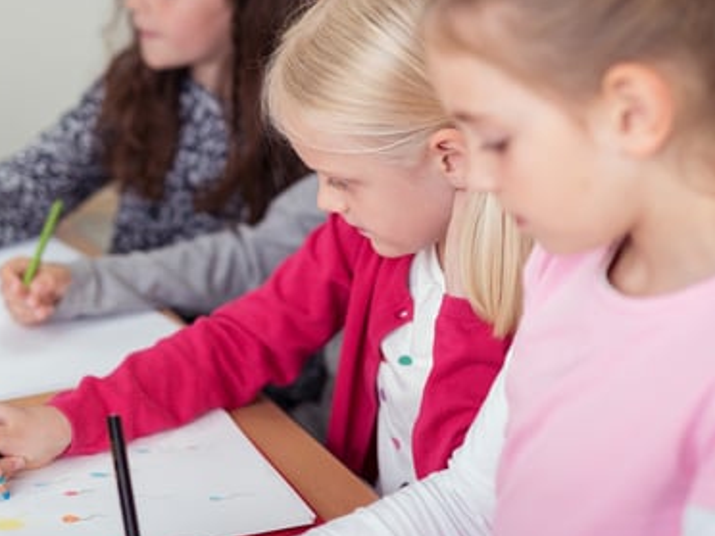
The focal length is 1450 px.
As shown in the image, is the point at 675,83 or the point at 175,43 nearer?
the point at 675,83

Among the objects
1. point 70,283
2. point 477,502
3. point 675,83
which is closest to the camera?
point 675,83

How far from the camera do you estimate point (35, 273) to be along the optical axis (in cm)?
142

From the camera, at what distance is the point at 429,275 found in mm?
1207

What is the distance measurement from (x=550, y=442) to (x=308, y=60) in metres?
0.37

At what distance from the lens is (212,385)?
1220 millimetres

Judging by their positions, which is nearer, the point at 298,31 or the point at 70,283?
the point at 298,31

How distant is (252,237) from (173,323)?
191mm

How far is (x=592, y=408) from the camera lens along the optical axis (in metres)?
0.82

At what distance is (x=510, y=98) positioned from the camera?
76 centimetres

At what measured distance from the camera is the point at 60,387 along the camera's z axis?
1.26 m

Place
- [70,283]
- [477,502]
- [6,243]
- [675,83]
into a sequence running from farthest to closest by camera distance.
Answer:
[6,243]
[70,283]
[477,502]
[675,83]

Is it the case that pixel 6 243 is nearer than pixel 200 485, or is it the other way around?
pixel 200 485

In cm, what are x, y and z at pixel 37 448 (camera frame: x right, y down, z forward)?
(-24, 14, 110)

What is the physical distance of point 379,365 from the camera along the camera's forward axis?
1256 millimetres

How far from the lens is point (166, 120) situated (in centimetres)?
174

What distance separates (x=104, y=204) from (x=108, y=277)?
1.73 ft

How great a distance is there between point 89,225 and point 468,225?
0.95m

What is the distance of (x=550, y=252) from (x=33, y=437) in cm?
45

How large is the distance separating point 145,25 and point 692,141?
103 cm

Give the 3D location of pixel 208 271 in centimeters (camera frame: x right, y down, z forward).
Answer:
(-16, 0, 157)

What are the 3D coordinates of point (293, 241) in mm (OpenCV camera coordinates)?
(-69, -29, 1565)

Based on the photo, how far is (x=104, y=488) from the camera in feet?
3.53
